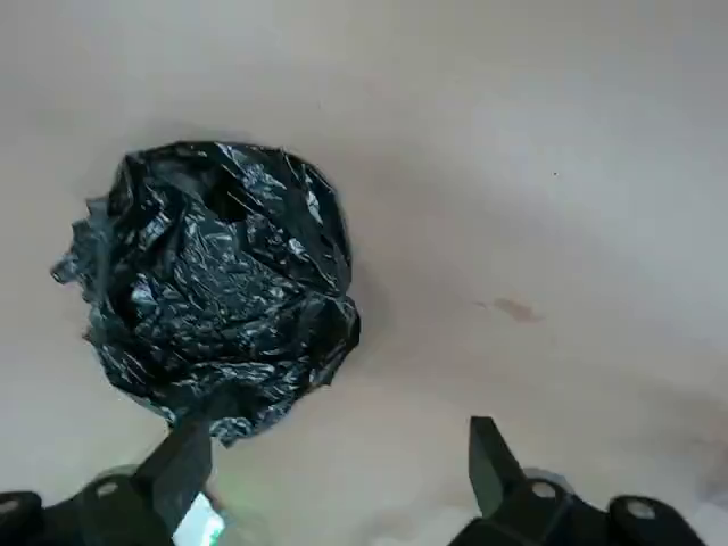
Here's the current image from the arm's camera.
Input: Please check if the black bag's width goes beyond 60 cm.
Output: no
Input: How far back from the lens is the black bag in cm? Use a full sentence.
Output: The black bag sits 53.7 cm from the camera.
